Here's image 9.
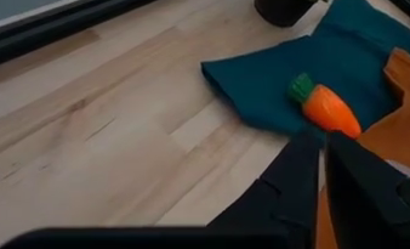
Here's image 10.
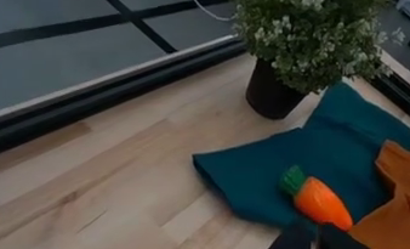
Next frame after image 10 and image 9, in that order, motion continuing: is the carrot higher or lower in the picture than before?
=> higher
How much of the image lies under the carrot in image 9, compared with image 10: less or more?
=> more
